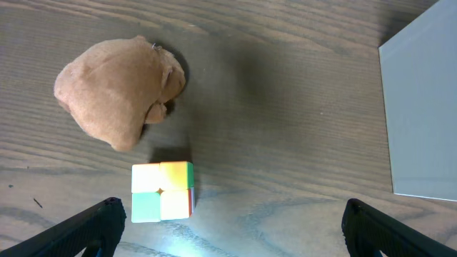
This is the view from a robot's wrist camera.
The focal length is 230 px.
In reality, the brown plush toy is 98 millimetres wide.
Measured from the camera, the small coloured puzzle cube is 203 millimetres away.
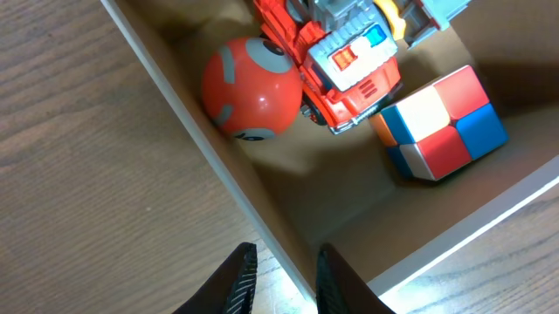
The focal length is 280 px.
In reality, the orange ball is 53 millimetres wide.
Measured from the camera, the orange ball is 140 millimetres away.
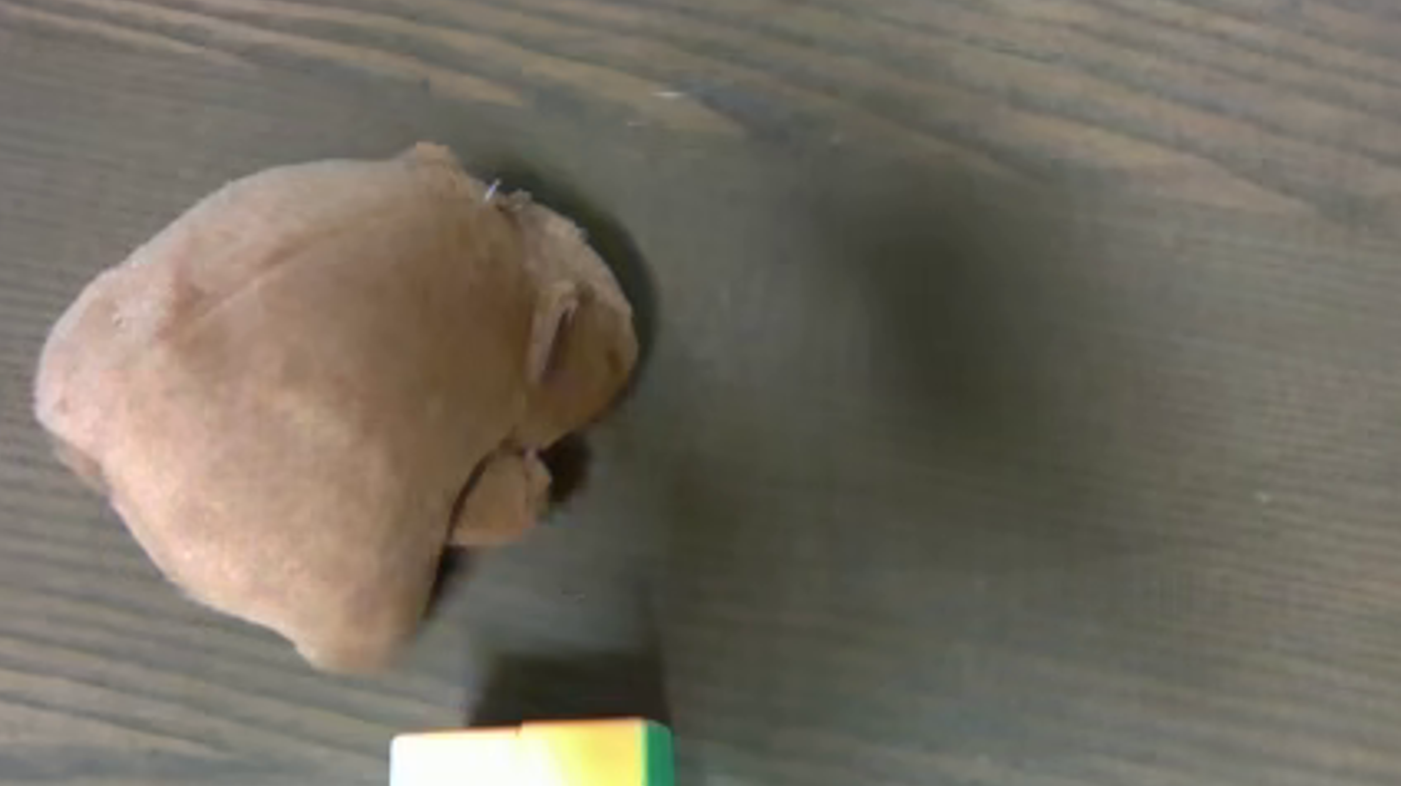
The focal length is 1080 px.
Measured from the camera, the brown plush toy is 188 millimetres away.
